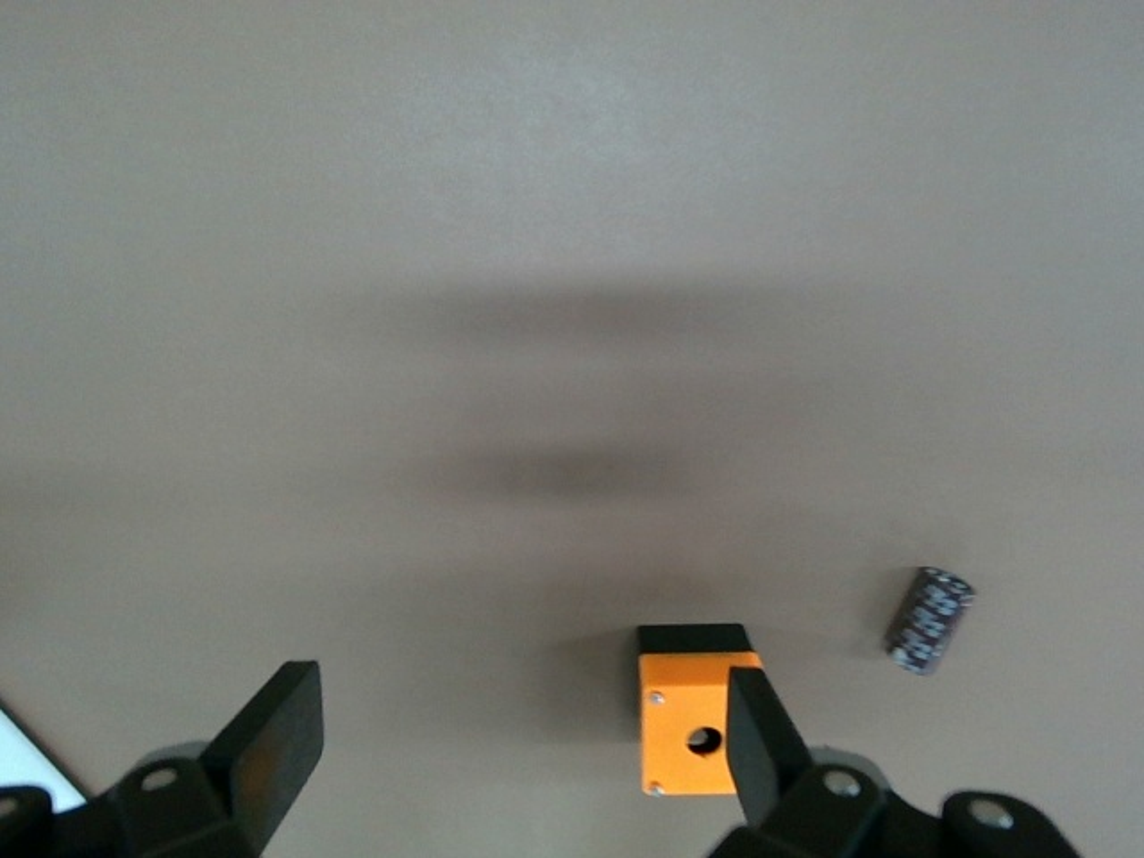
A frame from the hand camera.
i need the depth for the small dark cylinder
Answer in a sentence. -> The camera is 17in from the small dark cylinder.
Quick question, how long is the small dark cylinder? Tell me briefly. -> Looks like 3in.
